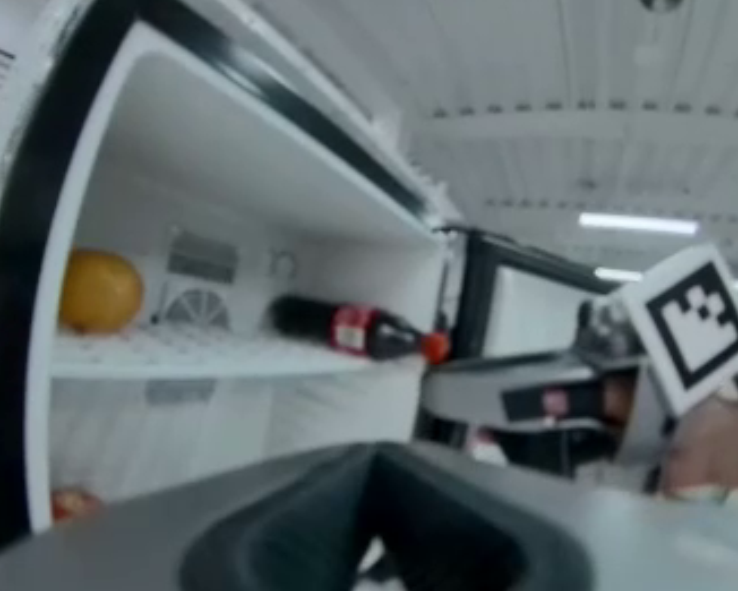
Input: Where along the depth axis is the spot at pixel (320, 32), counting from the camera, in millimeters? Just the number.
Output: 1655
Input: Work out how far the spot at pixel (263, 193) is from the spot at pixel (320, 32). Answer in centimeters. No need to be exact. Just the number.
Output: 197
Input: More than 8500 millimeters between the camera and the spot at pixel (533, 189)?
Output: No
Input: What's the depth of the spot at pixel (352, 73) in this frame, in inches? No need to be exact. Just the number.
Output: 79
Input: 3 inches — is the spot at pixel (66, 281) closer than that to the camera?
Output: No
